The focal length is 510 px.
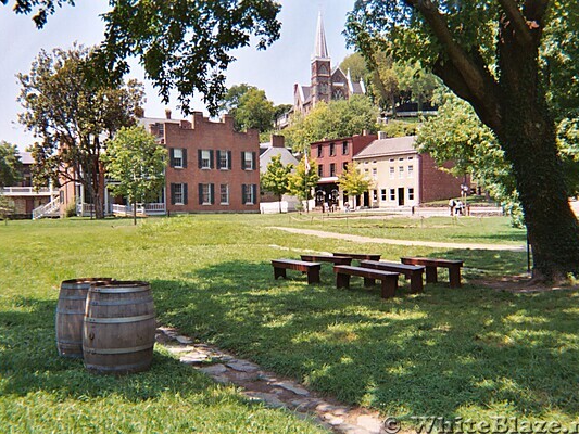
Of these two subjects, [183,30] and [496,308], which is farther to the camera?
[183,30]

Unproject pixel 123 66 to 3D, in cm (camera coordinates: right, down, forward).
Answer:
(-327, -296, 1007)

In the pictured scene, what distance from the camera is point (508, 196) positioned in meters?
18.3

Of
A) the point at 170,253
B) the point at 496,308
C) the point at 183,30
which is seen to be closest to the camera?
the point at 496,308

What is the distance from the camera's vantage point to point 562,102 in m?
14.0

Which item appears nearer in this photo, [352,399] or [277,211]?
[352,399]

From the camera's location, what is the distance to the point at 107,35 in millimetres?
9708

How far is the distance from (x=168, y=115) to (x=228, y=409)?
52.7m

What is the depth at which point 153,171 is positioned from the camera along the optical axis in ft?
103

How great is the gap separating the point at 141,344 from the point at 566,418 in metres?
3.39

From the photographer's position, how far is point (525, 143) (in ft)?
29.0

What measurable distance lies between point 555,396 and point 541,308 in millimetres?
3354

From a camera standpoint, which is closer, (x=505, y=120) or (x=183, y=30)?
(x=505, y=120)

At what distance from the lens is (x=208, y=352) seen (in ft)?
18.7

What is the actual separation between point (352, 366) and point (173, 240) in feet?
47.1

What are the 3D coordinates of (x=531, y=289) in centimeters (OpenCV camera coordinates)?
(400, 119, 847)

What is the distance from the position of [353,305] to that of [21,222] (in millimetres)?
33530

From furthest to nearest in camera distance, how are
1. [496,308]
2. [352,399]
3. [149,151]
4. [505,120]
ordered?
[149,151] > [505,120] > [496,308] > [352,399]

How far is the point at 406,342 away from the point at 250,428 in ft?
8.12

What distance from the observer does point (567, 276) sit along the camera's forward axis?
341 inches

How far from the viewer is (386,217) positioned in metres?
39.0

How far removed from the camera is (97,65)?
9746 mm

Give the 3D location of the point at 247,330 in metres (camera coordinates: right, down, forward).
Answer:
(-0.52, 1.39, 6.25)
